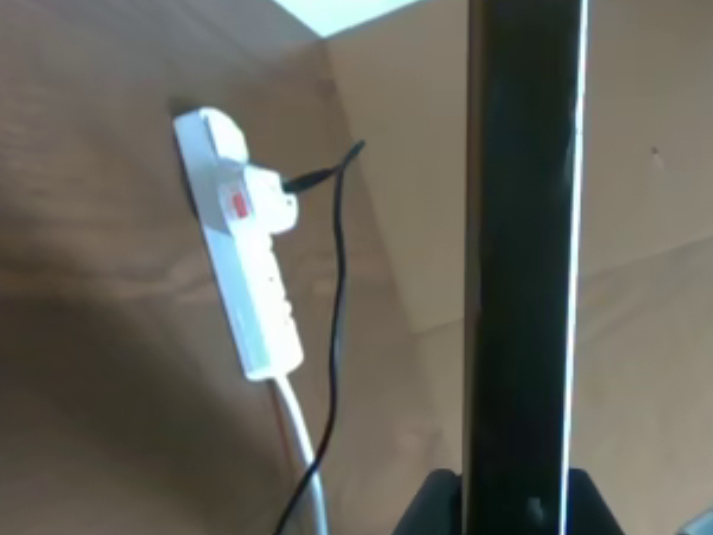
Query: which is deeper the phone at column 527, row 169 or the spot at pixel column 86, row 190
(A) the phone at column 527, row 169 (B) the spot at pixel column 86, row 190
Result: B
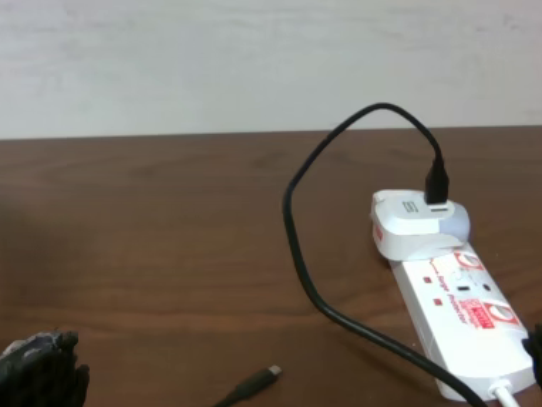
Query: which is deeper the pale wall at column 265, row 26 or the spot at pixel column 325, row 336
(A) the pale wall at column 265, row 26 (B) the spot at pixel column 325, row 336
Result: A
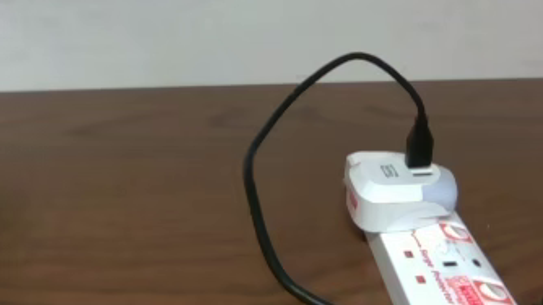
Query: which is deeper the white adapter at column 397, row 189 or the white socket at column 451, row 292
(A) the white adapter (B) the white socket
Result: A
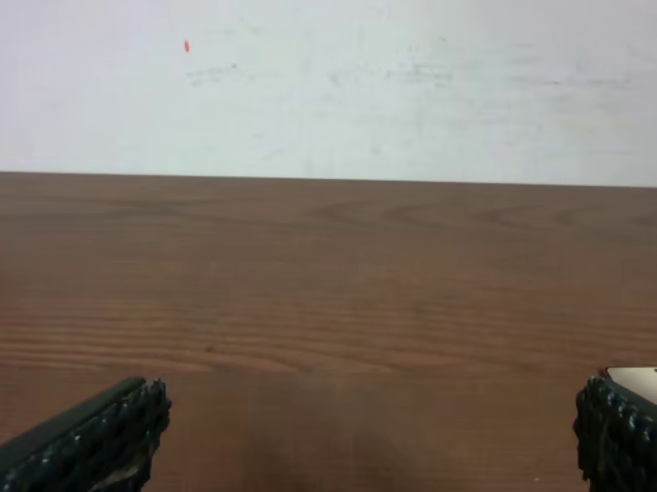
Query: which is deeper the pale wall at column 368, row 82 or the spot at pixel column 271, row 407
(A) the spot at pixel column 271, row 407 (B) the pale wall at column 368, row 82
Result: B
